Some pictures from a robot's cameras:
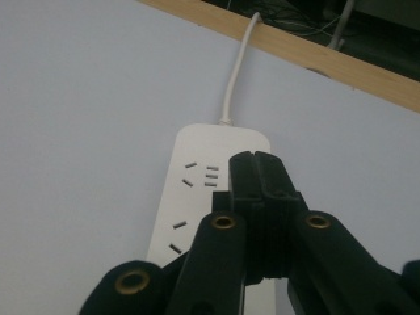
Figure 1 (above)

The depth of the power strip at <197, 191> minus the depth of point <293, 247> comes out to 4.0 inches.
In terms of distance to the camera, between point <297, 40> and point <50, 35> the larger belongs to point <297, 40>.
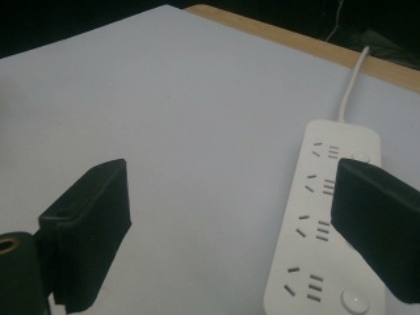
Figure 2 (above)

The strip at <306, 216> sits 8.3 inches from the camera.
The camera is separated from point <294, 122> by 13.2 inches.
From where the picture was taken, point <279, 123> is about 13.2 inches away.
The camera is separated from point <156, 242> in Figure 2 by 9.2 inches.
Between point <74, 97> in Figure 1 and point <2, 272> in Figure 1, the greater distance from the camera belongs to point <74, 97> in Figure 1.
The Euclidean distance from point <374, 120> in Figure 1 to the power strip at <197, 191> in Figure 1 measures 7.8 inches.
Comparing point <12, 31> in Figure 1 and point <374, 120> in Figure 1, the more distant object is point <12, 31> in Figure 1.
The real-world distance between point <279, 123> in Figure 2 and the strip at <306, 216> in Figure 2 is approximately 6.0 inches.
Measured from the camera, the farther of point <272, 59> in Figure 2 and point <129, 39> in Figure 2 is point <129, 39> in Figure 2.
